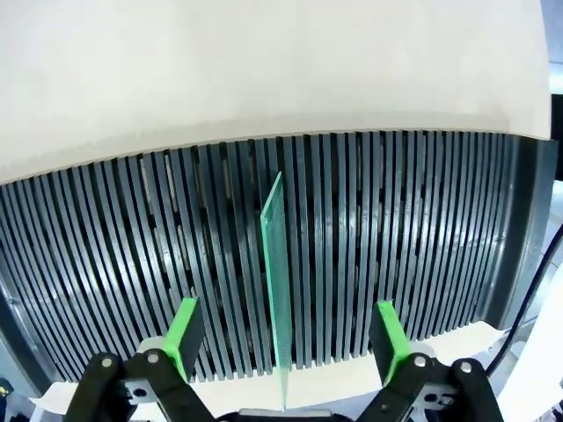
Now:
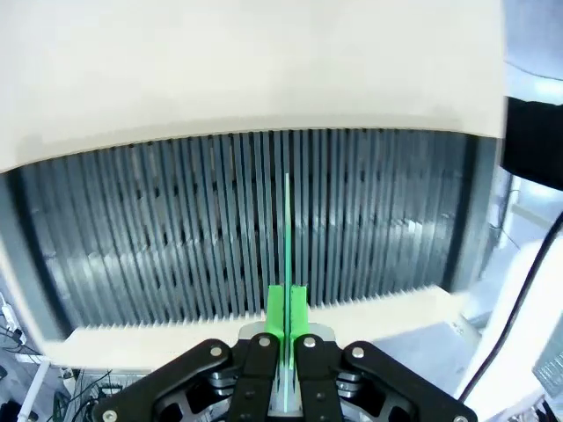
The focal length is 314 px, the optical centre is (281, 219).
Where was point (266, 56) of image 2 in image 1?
[271, 36]
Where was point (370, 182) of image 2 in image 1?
[414, 202]
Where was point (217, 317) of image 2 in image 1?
[219, 374]
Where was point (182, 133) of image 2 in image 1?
[160, 143]
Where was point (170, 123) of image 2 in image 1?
[144, 131]
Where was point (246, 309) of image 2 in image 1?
[254, 367]
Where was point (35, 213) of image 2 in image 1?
out of view
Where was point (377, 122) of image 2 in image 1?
[418, 123]
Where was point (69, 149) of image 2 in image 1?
[25, 170]
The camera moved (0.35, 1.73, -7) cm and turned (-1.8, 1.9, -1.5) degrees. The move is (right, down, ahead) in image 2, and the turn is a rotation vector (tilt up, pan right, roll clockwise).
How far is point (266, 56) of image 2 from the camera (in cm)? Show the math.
Same point in image 1: (271, 36)
Lens distortion: too large to triangulate
Depth: about 23.4 cm
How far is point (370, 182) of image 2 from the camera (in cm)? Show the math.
Same point in image 1: (414, 202)
Lens distortion: too large to triangulate
Depth: about 27.1 cm
